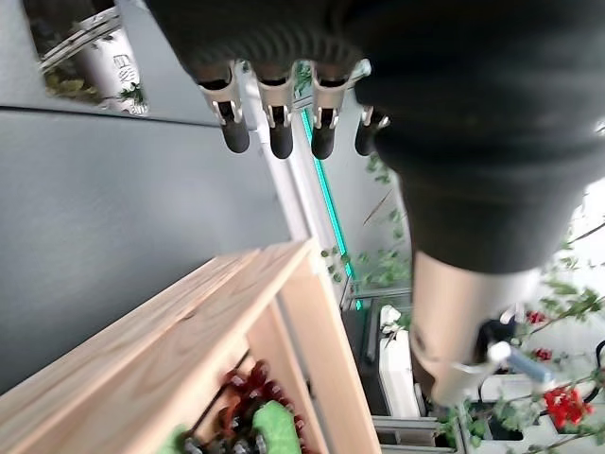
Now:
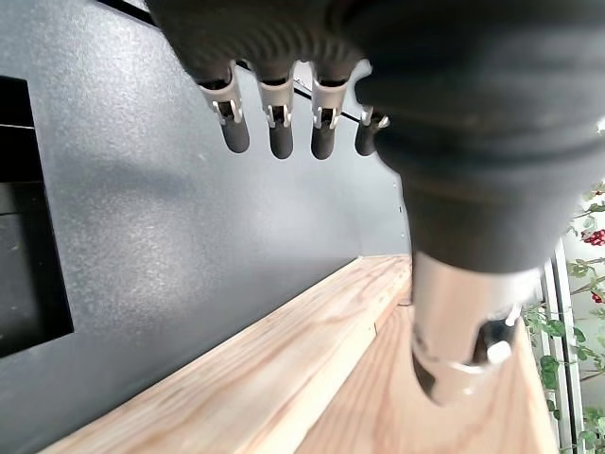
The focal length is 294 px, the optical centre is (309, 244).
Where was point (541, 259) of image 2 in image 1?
on the gripper
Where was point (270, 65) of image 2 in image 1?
on the gripper
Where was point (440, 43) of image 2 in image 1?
on the gripper
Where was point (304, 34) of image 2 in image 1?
on the gripper
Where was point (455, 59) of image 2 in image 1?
on the gripper
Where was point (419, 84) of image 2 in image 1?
on the gripper
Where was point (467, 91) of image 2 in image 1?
on the gripper
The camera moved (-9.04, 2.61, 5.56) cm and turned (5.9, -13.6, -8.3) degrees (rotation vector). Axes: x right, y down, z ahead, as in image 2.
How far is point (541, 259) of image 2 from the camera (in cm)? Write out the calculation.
In image 1: it moves with the camera, so can't triangulate
Depth by eye ≈ 5.7 cm
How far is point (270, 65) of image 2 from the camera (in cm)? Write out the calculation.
In image 1: it moves with the camera, so can't triangulate
Depth by eye ≈ 8.0 cm
